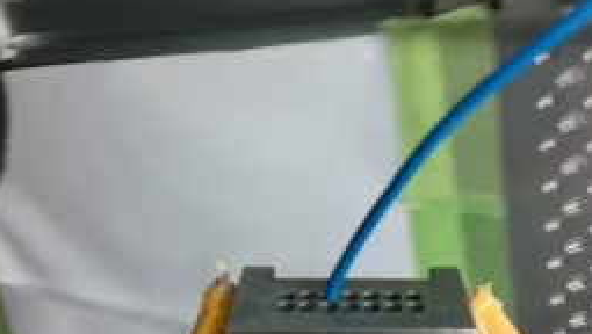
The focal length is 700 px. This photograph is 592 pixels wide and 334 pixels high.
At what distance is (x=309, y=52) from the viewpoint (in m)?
0.360

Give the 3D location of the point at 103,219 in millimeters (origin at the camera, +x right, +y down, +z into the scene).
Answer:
(-134, 37, 495)

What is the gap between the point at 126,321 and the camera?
0.516 metres

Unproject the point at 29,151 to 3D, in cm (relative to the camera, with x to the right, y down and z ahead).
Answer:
(-18.7, -1.0, 50.7)

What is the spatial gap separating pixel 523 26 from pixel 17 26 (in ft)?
1.070

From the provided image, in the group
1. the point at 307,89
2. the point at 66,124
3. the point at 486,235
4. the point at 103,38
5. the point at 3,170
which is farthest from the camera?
the point at 3,170

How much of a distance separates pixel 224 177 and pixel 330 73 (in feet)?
0.333

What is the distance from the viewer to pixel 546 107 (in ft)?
1.011

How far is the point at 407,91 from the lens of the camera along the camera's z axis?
0.340m

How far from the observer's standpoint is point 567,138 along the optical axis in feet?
1.009

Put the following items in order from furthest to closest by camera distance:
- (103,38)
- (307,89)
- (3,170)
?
(3,170)
(103,38)
(307,89)

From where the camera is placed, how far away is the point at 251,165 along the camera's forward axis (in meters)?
0.405

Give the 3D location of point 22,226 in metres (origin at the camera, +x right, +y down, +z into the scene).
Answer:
(-0.207, 0.046, 0.545)

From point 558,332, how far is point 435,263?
0.071 meters

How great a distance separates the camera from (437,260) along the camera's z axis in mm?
361

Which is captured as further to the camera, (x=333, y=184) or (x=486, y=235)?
(x=333, y=184)

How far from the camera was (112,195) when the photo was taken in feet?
1.572

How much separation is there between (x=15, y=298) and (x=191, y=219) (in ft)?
0.720

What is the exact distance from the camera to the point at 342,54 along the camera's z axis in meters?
0.351

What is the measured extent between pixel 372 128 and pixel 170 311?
224mm

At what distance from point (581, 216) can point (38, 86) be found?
0.348m

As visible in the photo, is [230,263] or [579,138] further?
[230,263]

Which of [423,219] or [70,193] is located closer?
[423,219]
